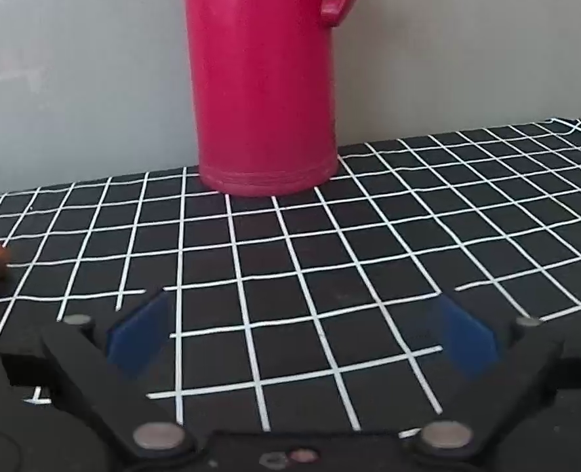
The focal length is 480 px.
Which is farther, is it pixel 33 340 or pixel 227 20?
pixel 227 20

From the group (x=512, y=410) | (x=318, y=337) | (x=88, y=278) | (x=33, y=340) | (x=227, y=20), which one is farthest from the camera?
(x=227, y=20)

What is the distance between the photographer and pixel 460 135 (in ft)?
1.733

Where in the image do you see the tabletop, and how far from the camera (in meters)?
(515, 227), 0.341 meters

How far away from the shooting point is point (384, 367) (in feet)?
0.769

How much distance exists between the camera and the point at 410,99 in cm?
52.6

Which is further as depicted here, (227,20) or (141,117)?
(141,117)

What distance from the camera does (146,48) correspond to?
1.467 feet

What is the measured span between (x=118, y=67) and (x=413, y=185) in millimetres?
310

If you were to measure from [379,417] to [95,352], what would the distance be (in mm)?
159

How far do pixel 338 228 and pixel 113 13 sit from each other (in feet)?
1.004

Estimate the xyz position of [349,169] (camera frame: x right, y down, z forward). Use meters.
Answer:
(0.056, -0.063, 0.458)

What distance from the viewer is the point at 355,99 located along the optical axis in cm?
51.4

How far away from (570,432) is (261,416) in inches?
6.85

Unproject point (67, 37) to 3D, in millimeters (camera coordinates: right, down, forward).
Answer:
(-227, -194, 424)

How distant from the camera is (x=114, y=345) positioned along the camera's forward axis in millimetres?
97

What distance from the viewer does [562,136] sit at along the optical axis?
0.508 meters

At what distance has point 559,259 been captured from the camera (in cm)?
29.8
